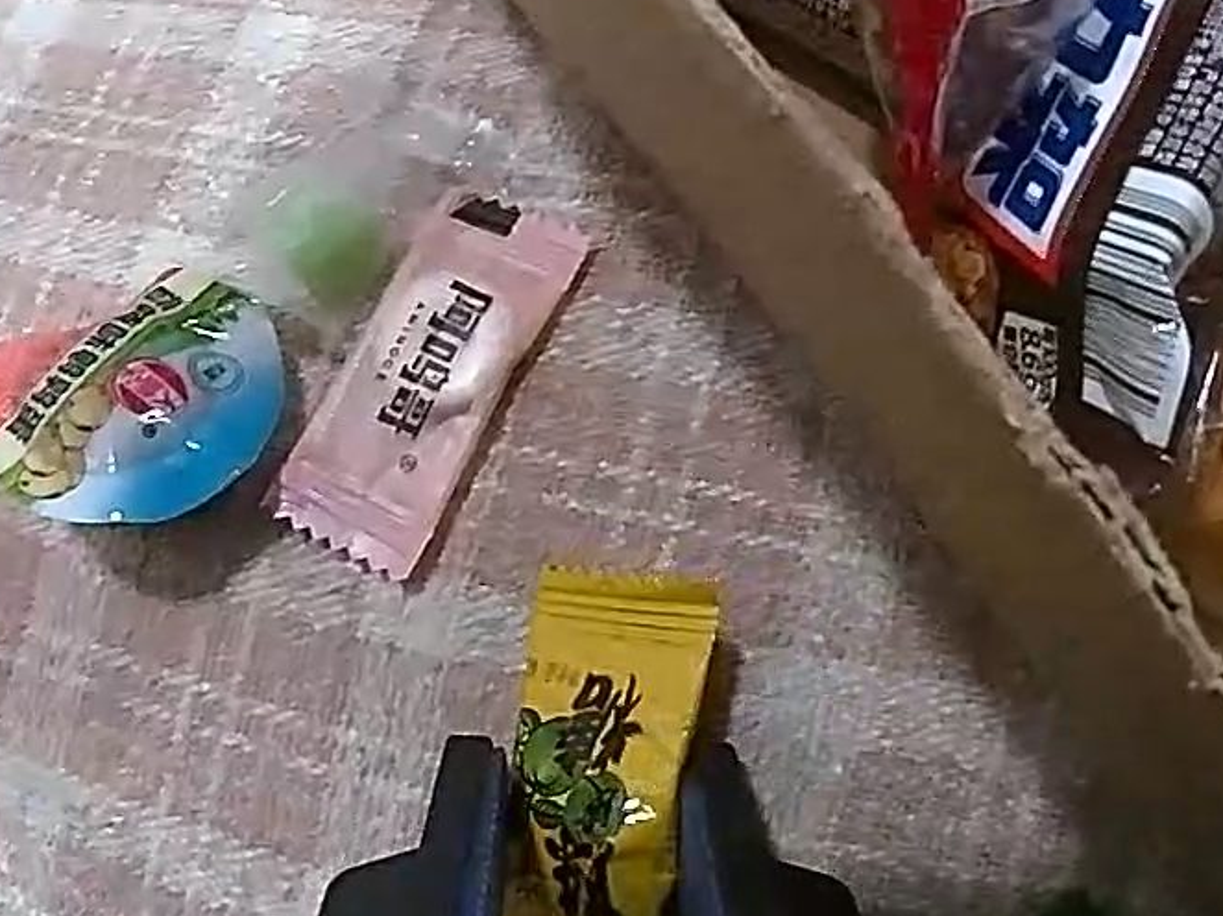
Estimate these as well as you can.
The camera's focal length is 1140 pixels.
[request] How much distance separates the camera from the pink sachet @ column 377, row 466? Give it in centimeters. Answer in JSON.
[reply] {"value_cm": 11.6}
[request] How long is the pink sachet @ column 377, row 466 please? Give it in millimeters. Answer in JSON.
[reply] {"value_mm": 41}
